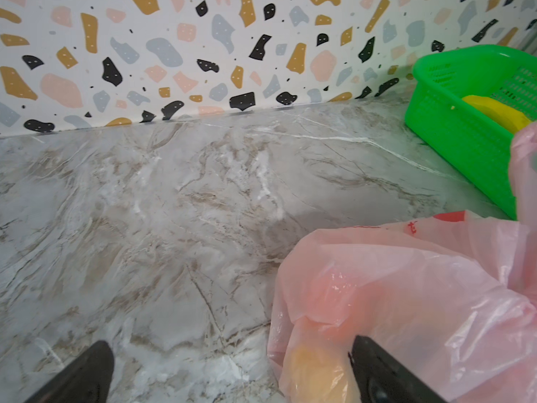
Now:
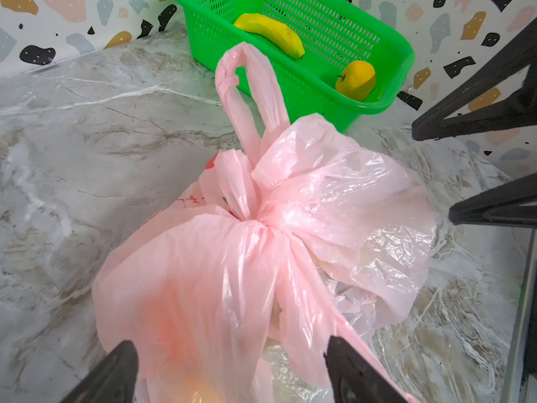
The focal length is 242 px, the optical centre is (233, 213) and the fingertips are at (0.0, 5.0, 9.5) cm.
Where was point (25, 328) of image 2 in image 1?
[243, 264]
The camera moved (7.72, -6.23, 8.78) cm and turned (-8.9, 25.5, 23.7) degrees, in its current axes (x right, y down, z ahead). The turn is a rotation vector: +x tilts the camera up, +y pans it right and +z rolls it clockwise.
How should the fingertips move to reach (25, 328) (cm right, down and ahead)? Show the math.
In image 1: (243, 264)
Lens distortion: small
Without the rotation = (243, 264) rotated by (8.9, -25.5, -23.7) degrees = (147, 243)
Shift in x = 147 - 25 = 122 px
Pixels from centre = 147 - 233 = -86 px
Depth = (focal length * move right - pixels from centre * move ahead) / shift = (242 * 7.72 - (-86) * 8.78) / 122 = (1868.24 - (-755.08)) / 122 = 2623.32 / 122 = 21.5 cm
Right of the camera ≈ -18.6 cm
Down from the camera ≈ 9.5 cm
From the fingertips = (right, down, depth) - fingertips = (-18.6, 9.5, 21.5) - (0.0, 5.0, 9.5) = (-18.6, 4.5, 12.0) cm
Between the fingers? no
